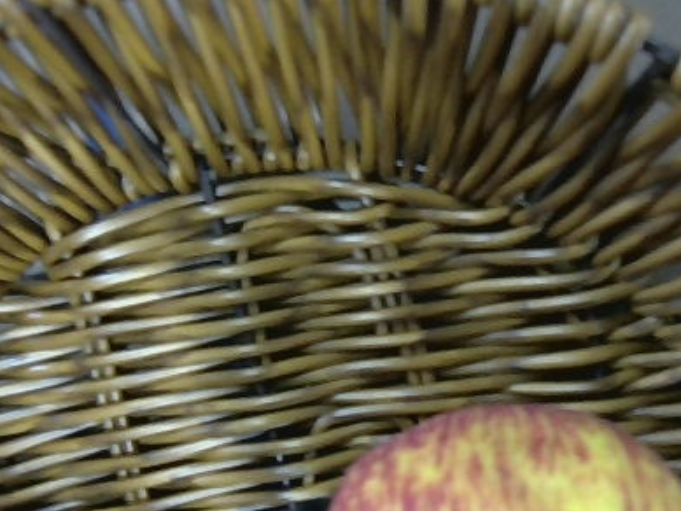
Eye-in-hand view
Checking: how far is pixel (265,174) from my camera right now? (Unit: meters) 0.169 meters.
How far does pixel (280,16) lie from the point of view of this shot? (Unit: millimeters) 132 millimeters.
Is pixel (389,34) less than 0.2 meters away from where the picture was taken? Yes.
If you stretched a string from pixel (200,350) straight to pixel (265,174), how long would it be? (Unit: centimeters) 4.0 centimeters.
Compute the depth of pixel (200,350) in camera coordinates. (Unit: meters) 0.175 meters.
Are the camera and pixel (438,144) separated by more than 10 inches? No.
